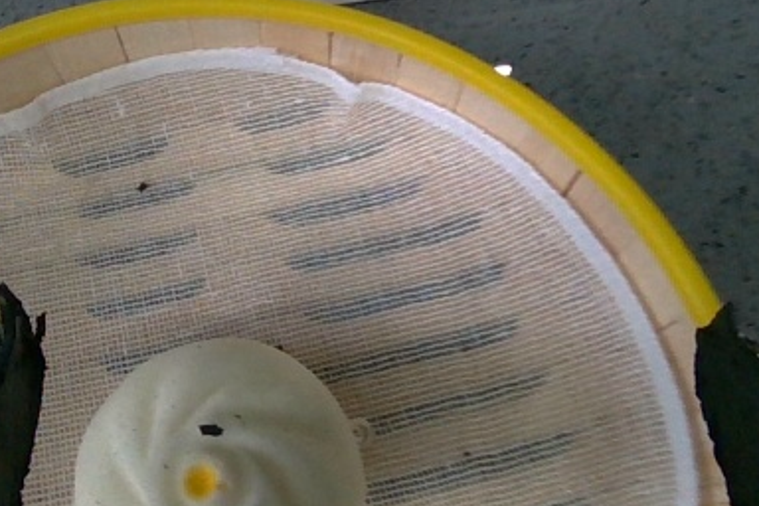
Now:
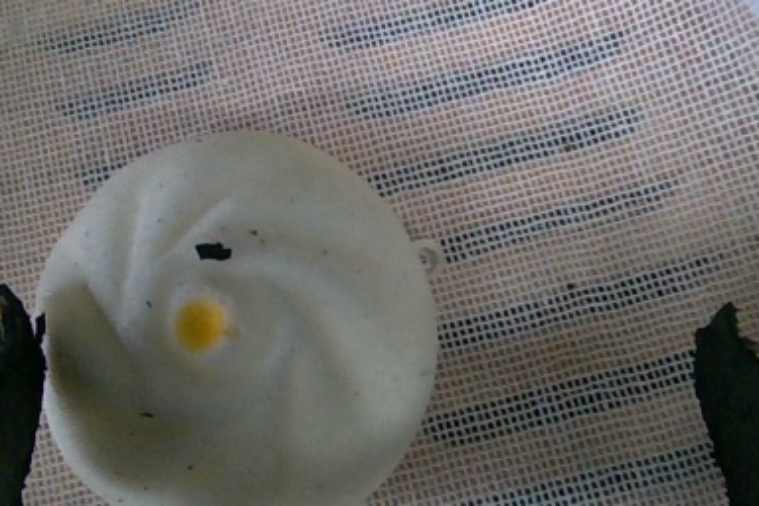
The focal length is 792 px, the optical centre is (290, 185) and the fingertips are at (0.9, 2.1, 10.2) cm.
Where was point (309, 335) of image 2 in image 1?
[275, 490]
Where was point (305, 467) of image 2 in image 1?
out of view
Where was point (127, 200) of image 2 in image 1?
[149, 390]
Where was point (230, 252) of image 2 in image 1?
[222, 430]
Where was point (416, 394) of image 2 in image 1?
out of view
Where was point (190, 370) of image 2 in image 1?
out of view
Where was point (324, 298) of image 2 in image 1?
[286, 463]
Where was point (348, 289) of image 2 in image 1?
[303, 457]
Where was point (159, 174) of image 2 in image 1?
[171, 372]
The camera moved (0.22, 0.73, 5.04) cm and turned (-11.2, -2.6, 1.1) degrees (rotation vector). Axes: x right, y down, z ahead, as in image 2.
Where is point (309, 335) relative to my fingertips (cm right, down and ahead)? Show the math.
Same point in image 1: (275, 490)
Lens distortion: small, but the point shifts too little to triangulate reliably
Estimated depth ~ 9.2 cm
Right of the camera = (x - centre x) * depth / focal length = (309 - 290) * 9.2 / 792 = 0.2 cm
Down from the camera = (y - centre y) * depth / focal length = (335 - 185) * 9.2 / 792 = 1.7 cm
From the fingertips = (right, down, depth) - fingertips = (0.2, 1.7, 9.2) - (0.9, 2.1, 10.2) = (-0.7, -0.4, -1.0) cm
Between the fingers? yes
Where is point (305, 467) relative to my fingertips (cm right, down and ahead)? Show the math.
Same point in image 1: out of view, so can't triangulate
Estimated depth ~ 9.3 cm
Right of the camera = (x - centre x) * depth / focal length = (305 - 290) * 9.3 / 792 = 0.2 cm
Down from the camera = (y - centre y) * depth / focal length = (467 - 185) * 9.3 / 792 = 3.3 cm
From the fingertips = (right, down, depth) - fingertips = (0.2, 3.3, 9.3) - (0.9, 2.1, 10.2) = (-0.7, 1.2, -0.9) cm
Between the fingers? yes
